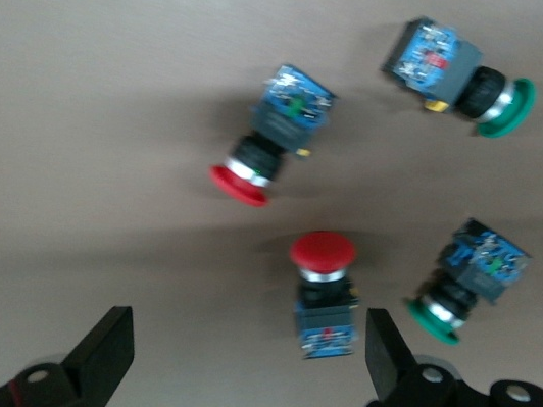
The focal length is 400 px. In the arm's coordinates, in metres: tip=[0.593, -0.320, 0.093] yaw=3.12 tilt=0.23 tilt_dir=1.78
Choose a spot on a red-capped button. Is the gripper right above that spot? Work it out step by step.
Red-capped button: pixel (324, 253)
Where the gripper would land: (251, 215)
Offset right in the picture ≈ 0.043 m
Offset up in the picture ≈ -0.016 m
Picture right, in the arm's axes = (cos(yaw), sin(yaw)) = (cos(3.12), sin(3.12)) = (-1.000, 0.022)
Picture up, in the arm's axes = (-sin(yaw), cos(yaw)) = (-0.022, -1.000)
Move = offset right × picture right + offset up × picture up = 0.043 × (-1.000, 0.022) + (-0.016) × (-0.022, -1.000) = (-0.043, 0.017) m
Goal = tip + move = (0.593, -0.320) + (-0.043, 0.017) = (0.550, -0.303) m
Distance to move = √((-0.043)² + 0.017²) = 0.046 m
Lined up (within 0.02 m)? 0.046 ≥ 0.02, so no
